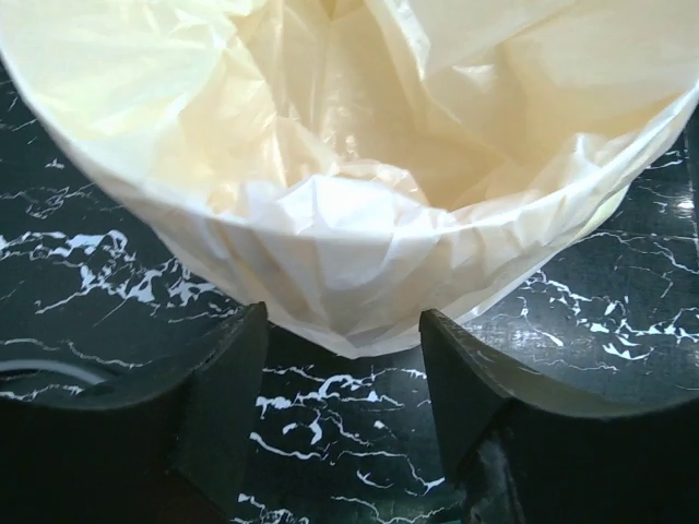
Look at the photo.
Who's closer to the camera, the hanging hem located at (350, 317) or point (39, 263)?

the hanging hem located at (350, 317)

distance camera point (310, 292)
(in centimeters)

approximately 12 cm

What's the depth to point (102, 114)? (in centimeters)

approximately 12 cm

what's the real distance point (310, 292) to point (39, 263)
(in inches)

approximately 14 in

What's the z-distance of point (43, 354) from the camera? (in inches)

approximately 13 in

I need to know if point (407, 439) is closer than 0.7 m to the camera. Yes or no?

yes

